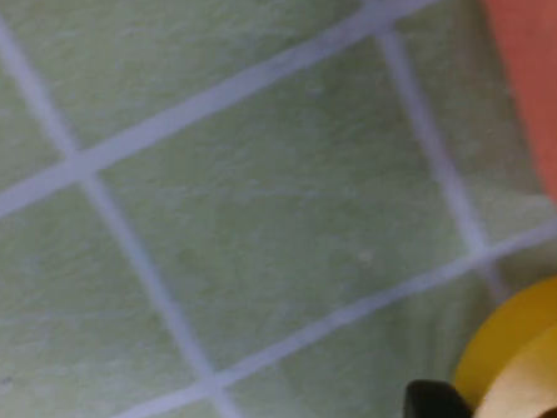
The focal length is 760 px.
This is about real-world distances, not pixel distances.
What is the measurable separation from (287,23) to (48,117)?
1.55 inches

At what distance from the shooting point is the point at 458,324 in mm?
130

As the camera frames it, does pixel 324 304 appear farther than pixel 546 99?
Yes

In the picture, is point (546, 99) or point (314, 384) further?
point (314, 384)

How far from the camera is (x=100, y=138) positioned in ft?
0.394

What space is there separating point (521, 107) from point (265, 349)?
5.8 centimetres

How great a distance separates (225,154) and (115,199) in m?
0.019

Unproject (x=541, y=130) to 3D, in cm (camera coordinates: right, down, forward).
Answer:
(3.8, -1.1, 11.3)

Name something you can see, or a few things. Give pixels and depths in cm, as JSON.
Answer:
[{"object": "bench", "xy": [189, 253], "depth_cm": 12.6}]

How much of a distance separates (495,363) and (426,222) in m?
0.025

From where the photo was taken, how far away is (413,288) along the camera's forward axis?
128 millimetres

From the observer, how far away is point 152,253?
12.6 cm

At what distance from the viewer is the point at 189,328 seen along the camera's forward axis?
0.129 m

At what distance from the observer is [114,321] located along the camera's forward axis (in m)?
0.129

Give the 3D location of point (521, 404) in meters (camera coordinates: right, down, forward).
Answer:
(0.037, 0.030, 0.115)

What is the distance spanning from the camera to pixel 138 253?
0.126 m

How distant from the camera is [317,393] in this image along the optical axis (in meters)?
0.133
